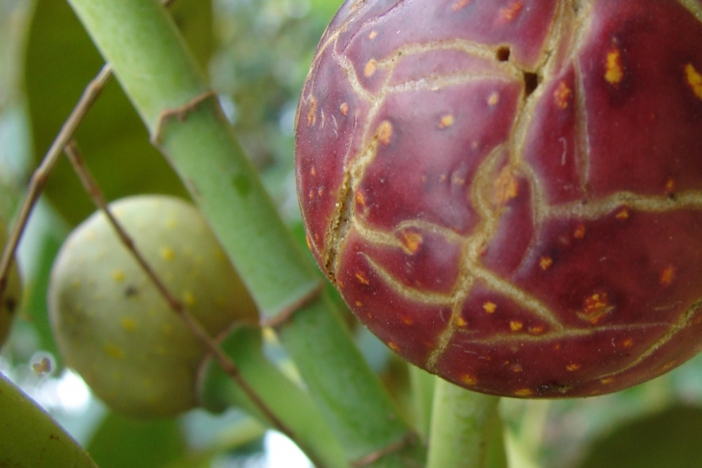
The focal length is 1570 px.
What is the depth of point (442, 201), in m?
0.067
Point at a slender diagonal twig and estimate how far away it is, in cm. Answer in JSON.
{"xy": [190, 316], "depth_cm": 8.9}
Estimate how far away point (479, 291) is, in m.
0.068
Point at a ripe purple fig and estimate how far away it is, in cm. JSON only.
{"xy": [552, 144], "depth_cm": 6.6}
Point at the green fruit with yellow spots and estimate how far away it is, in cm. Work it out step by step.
Location: (135, 310)
Endpoints: (122, 411), (162, 198)
Size in the image = √((162 - 122)² + (411 - 198)²) = 217 px
True size ≈ 1.3 cm
Depth = focal length × true size / size in the image = 1570 × 1.3 / 217 = 9.4 cm
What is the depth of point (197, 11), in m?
0.120
